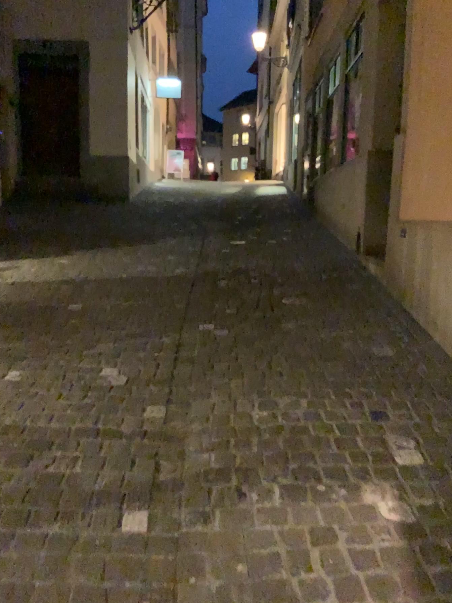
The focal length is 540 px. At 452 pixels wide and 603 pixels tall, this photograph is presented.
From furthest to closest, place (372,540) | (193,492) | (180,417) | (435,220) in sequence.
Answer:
(435,220) > (180,417) > (193,492) > (372,540)

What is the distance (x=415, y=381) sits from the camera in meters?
2.76

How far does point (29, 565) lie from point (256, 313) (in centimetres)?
250

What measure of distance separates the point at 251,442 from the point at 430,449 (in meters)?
0.72

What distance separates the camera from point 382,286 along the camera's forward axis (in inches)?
178

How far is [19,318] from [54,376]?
100cm

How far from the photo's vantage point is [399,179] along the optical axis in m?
3.85

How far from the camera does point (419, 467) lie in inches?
80.9

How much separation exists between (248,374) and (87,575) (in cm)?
149

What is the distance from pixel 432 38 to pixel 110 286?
2.95 metres

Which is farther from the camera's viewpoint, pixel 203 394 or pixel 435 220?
pixel 435 220

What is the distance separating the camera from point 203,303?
4.08m

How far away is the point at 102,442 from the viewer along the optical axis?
2238 mm

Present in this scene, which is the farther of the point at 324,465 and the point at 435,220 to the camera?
the point at 435,220

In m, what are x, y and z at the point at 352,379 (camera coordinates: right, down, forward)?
(0.65, 0.40, 2.80)

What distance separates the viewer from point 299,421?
2.40 meters

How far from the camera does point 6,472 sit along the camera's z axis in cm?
201

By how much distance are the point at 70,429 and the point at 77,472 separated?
0.31 m

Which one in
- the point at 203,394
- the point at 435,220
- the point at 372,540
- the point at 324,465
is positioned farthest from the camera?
the point at 435,220

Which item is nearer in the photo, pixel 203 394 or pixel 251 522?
pixel 251 522

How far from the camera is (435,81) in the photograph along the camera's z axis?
345 centimetres

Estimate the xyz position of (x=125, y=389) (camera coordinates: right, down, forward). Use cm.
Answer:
(-51, 44, 272)

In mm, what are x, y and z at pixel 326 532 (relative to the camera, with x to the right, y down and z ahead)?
(321, 737, 1727)
